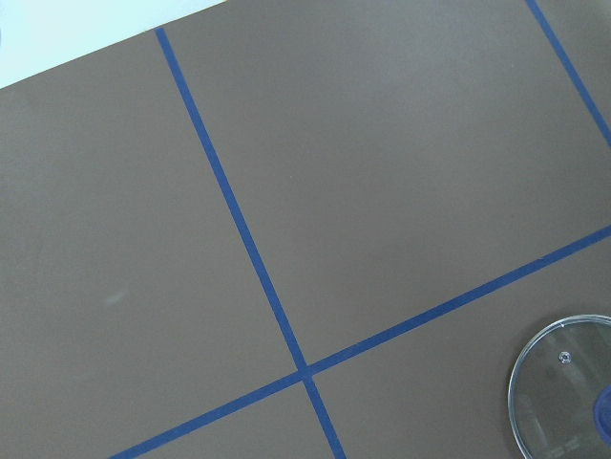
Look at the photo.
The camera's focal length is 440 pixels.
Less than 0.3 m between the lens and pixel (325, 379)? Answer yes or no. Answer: No.
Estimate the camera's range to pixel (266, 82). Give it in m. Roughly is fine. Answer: 0.48 m.
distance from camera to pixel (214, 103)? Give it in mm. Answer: 478 mm.
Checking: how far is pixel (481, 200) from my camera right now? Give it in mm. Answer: 467 mm.
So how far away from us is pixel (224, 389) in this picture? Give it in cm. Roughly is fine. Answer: 43 cm.
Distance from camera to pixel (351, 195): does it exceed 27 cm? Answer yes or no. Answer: Yes.
